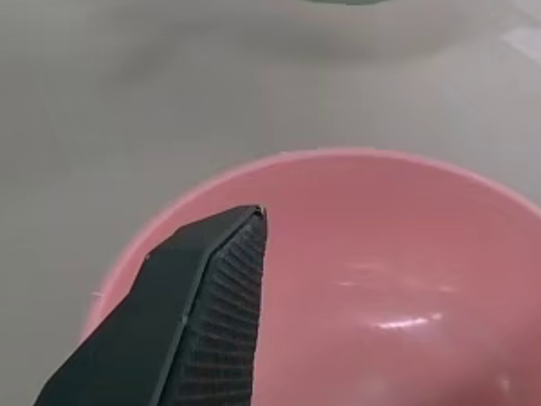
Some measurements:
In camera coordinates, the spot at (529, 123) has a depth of 30.2cm.
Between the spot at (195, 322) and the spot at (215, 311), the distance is 0.6cm.
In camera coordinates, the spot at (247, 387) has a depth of 8.9cm.
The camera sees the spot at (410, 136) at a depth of 28.5cm.
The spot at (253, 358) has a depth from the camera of 9.3cm.
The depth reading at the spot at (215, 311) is 7.6cm.
